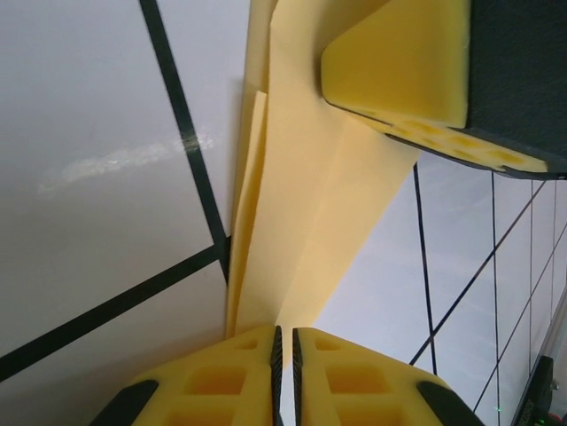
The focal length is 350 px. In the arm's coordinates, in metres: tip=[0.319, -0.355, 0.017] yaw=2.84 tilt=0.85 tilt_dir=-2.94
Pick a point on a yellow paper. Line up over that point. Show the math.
Yellow paper: at (333, 173)
Going straight down, the gripper lands at: (266, 333)
Offset right in the image ~ 0.027 m
Offset up in the image ~ 0.046 m
Image right, in the arm's axes = (cos(yaw), sin(yaw)) = (cos(2.84), sin(2.84)) = (-0.955, 0.297)
Image up, in the arm's axes = (-sin(yaw), cos(yaw)) = (-0.297, -0.955)
Move = offset right * image right + offset up * image up = 0.027 * (-0.955, 0.297) + 0.046 * (-0.297, -0.955) = (-0.039, -0.036) m
Target = tip + move = (0.319, -0.355) + (-0.039, -0.036) = (0.280, -0.391) m
Distance to move = sqrt((-0.039)**2 + (-0.036)**2) = 0.053 m
Lined up before the move (within 0.02 m)? 0.053 >= 0.02, so no
